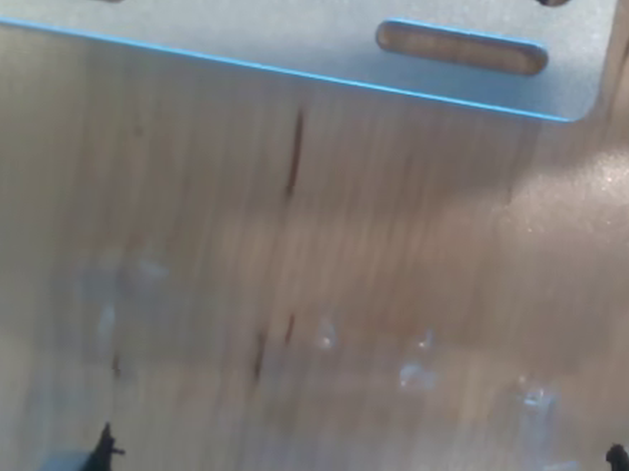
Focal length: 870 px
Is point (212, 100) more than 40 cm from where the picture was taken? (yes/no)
No.

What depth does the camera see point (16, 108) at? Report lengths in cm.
16.8 cm.

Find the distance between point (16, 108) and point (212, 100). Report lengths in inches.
1.4 in.

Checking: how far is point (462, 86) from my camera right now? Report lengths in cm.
16.0 cm.

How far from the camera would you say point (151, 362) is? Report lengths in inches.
6.9 in.

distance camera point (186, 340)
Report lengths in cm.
17.4 cm.

